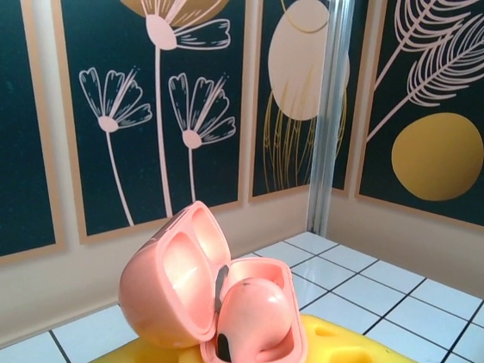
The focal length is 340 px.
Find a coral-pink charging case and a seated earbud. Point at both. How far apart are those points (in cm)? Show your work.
Coral-pink charging case: at (168, 284), depth ~ 5.9 cm
Seated earbud: at (254, 322), depth ~ 6.5 cm
Offset in the image plane ~ 1.7 cm
Depth offset = 6.5 - 5.9 = 0.6 cm
Total distance = sqrt(offset in the image plane**2 + depth offset**2) = sqrt(1.7**2 + 0.6**2) = 1.8 cm
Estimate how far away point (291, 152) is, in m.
0.80
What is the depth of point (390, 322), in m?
0.53
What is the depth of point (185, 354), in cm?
6.7
